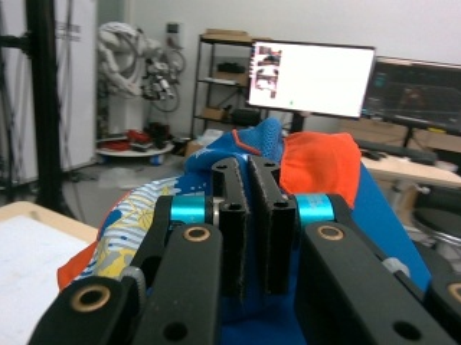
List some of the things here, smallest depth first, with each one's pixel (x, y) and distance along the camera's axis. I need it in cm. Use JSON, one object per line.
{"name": "black keyboard", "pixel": [415, 155], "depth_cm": 158.1}
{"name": "black computer monitor", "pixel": [294, 76], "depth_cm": 165.2}
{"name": "cardboard box", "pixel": [192, 147], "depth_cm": 270.7}
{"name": "cardboard box", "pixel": [234, 36], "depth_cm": 295.9}
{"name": "cardboard box", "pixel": [242, 79], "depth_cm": 303.0}
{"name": "cardboard box", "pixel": [216, 114], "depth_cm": 317.0}
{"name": "metal shelving rack", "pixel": [239, 89], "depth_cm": 330.1}

